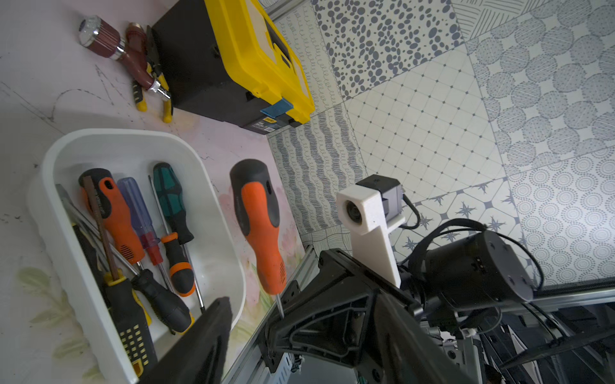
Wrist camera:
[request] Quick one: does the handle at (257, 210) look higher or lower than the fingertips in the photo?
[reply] The handle at (257, 210) is higher in the photo.
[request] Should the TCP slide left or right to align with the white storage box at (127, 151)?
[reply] Left, as far as I can tell.
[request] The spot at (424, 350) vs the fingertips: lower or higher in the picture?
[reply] The spot at (424, 350) is lower in the picture.
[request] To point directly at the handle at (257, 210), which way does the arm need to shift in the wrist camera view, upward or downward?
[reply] Direction: up.
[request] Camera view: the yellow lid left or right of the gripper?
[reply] From what I can see, left.
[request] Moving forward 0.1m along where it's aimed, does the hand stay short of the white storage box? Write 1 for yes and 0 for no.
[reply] 1
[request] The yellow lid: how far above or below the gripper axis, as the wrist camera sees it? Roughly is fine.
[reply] It's 0.09m up.
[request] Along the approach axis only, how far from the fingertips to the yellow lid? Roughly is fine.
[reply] 0.33m in the pointing direction.
